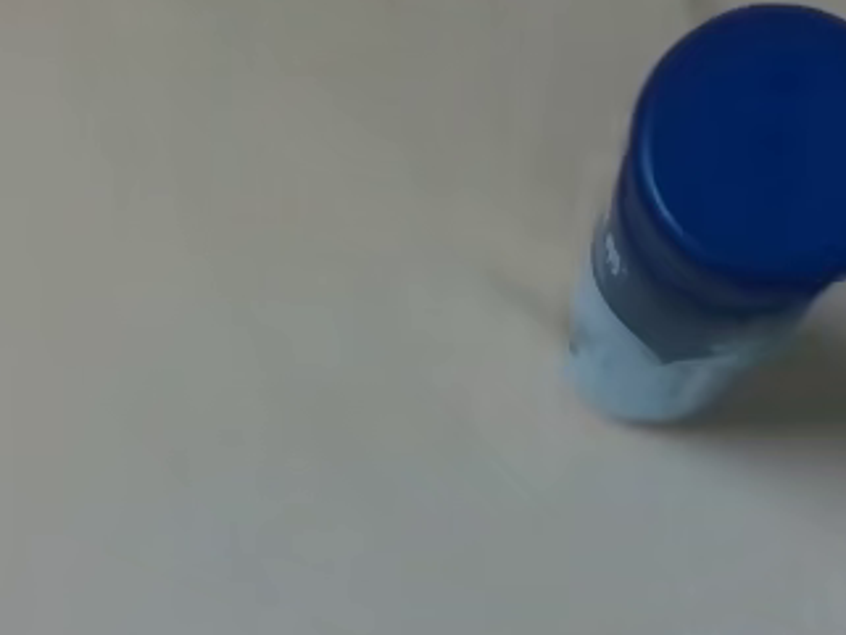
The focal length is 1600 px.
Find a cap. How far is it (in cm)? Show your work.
Location: (773, 169)
Edge pixels: (741, 308), (806, 10)
Span in the image = sqrt((806 - 741)**2 + (308 - 10)**2) = 305 px
Actual span ~ 5.2 cm
Distance from the camera = focal length * actual span / span in the image = 1600 * 5.2 / 305 = 27.3 cm
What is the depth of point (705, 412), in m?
0.447
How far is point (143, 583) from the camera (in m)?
0.442
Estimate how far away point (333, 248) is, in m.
0.455
